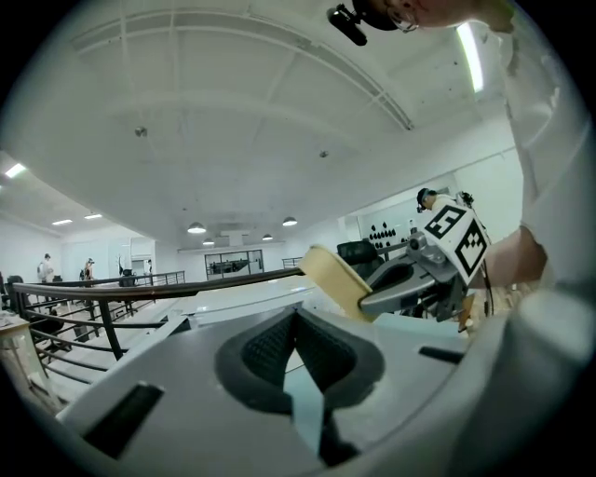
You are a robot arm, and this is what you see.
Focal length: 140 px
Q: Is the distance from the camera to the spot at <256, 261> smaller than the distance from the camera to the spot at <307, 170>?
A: No
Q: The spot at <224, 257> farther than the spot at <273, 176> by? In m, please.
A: 1.87
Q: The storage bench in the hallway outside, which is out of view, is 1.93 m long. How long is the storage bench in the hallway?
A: 1.93 m
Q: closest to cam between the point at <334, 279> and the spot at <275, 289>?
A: point at <334, 279>
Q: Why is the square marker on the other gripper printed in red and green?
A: The square marker is actually printed in black and white.
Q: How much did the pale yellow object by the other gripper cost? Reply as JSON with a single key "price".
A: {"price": "can't tell from the photo"}
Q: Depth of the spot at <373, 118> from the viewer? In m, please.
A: 2.16
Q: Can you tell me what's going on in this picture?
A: A fisheye view from a gripper shows its dark jaws in front, another gripper with a black-and-white marker next to a pale yellow object, and a bright white room with railings and a few people in the background.
